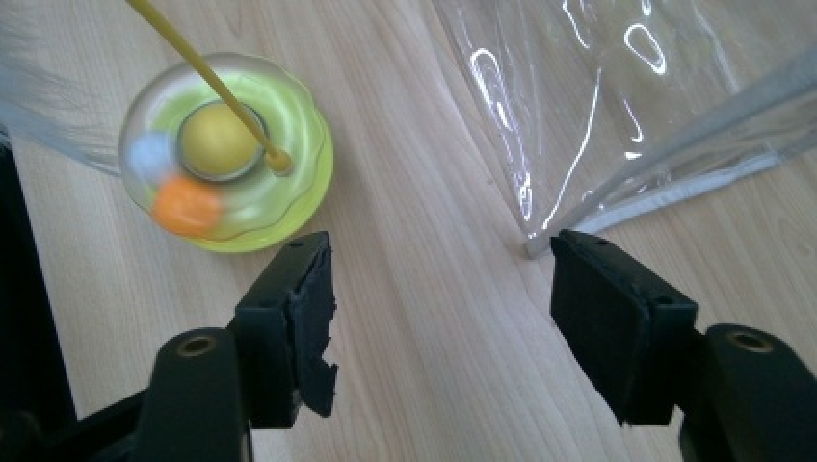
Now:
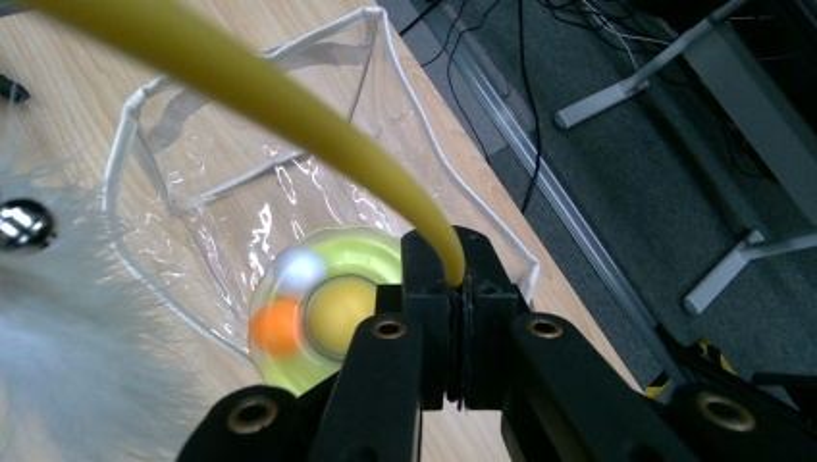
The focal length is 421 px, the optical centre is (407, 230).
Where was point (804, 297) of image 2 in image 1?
out of view
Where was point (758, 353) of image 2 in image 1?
out of view
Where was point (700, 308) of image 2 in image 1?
out of view
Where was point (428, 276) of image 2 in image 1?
on the gripper
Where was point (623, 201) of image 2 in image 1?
out of view
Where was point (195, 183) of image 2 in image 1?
out of view
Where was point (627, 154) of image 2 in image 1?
out of view
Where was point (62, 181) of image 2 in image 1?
out of view
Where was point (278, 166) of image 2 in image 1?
out of view
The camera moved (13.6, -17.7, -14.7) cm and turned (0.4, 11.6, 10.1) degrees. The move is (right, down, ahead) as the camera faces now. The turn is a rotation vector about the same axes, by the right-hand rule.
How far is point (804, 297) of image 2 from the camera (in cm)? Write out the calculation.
Match in image 1: out of view, so can't triangulate
Estimated depth ≈ 162.0 cm
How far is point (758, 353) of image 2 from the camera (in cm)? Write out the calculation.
Match in image 1: out of view, so can't triangulate
Estimated depth ≈ 147.4 cm
